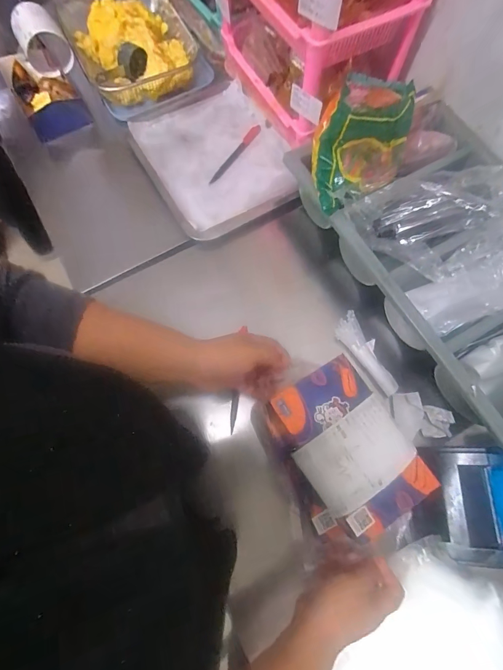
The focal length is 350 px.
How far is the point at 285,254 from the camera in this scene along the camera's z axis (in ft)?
1.988

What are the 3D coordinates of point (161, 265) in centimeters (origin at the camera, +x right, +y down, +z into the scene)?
(-14.5, -11.1, 56.6)

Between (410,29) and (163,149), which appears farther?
(163,149)

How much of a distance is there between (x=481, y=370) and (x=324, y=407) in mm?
224

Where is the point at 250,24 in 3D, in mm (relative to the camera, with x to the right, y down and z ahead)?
(-2, -570, 647)

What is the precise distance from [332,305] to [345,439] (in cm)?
28.5

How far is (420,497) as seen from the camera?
1.222 feet

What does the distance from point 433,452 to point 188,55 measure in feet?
2.592

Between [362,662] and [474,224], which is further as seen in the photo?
[474,224]

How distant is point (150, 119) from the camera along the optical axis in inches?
25.64

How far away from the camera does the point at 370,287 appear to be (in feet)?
1.880

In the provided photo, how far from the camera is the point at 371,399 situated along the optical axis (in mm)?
395

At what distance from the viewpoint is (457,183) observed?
49.7cm

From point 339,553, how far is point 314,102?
2.008 feet

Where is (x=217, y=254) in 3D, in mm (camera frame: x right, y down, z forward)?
(-57, -136, 594)

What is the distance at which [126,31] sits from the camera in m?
0.642

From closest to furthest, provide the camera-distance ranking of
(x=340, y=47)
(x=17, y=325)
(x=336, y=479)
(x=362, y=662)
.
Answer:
(x=17, y=325)
(x=336, y=479)
(x=362, y=662)
(x=340, y=47)

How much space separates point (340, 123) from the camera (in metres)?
0.442

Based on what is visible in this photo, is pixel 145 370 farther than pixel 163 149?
No

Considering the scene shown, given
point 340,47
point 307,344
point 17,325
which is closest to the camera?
point 17,325

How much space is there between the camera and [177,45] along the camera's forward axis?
660 mm

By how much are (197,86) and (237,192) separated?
237mm

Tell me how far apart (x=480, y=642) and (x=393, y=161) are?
604 mm
